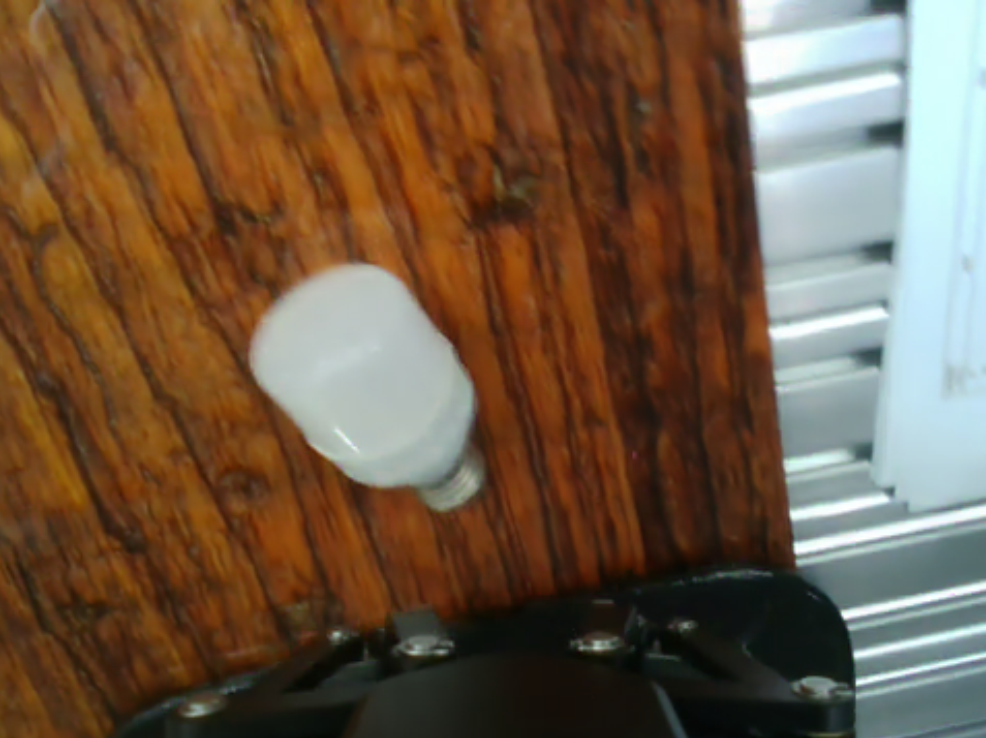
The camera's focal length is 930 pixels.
Operator: Does the frosted white light bulb at x=356, y=369 have a width larger than 0.1 m? True or false?
Robot: False.
